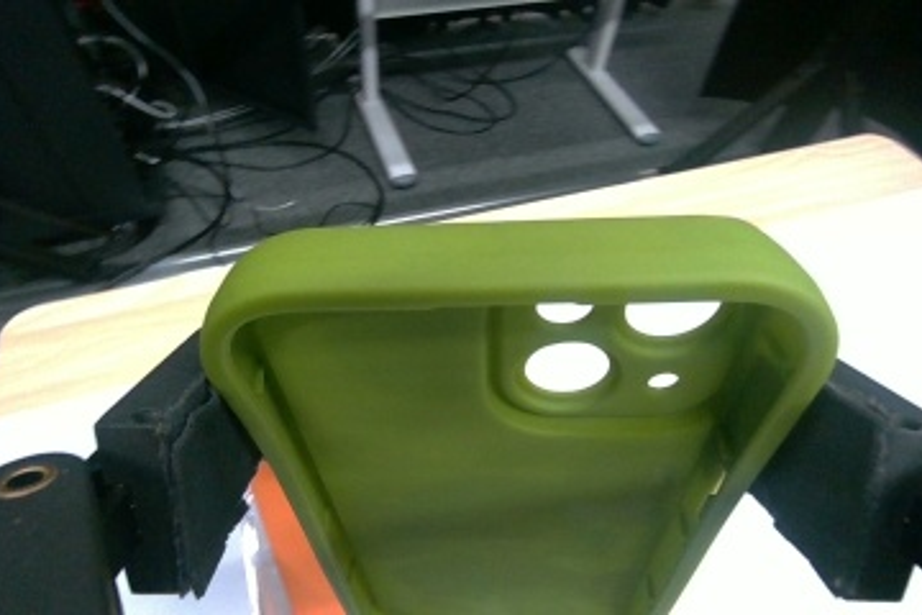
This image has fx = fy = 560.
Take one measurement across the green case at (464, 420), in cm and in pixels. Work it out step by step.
Actual size ≈ 7.3 cm
Edges: (249, 428), (799, 410)
Size in pixels = √((799 − 249)² + (428 − 410)²) = 550 px
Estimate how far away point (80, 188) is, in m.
1.147
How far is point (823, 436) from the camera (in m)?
0.072
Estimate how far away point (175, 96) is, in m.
1.465
